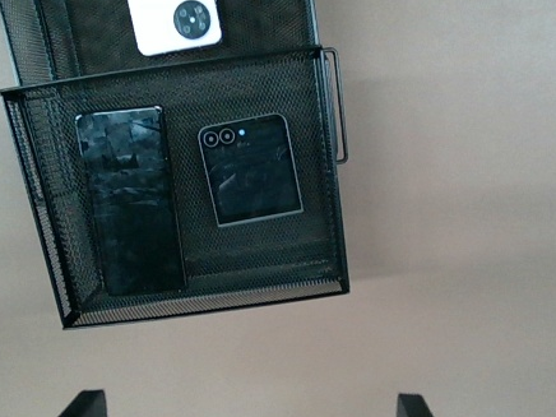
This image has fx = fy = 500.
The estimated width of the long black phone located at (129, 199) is 6.8 centimeters.
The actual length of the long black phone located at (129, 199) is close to 15.1 centimeters.
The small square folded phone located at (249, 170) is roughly 7.1 centimeters across.
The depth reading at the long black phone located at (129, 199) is 40.4 centimeters.
